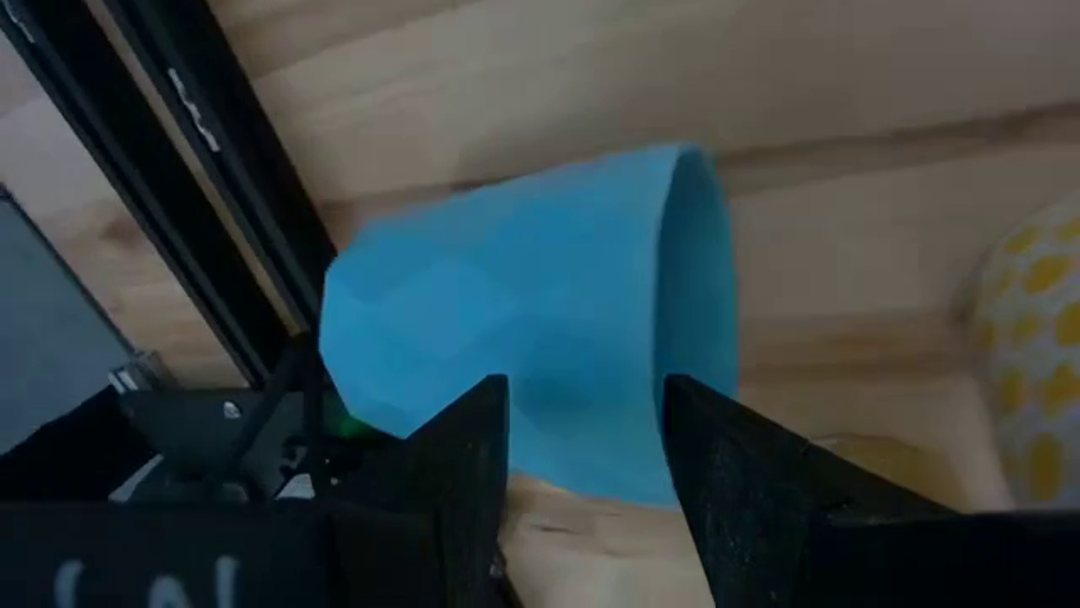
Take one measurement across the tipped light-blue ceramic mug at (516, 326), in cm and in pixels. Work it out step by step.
Physical size: about 12.1 cm
Edges: (321, 326), (736, 326)
Size in pixels = 736 - 321 = 415 px
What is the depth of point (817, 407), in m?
0.19
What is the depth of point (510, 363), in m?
0.12
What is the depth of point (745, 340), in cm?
18.4
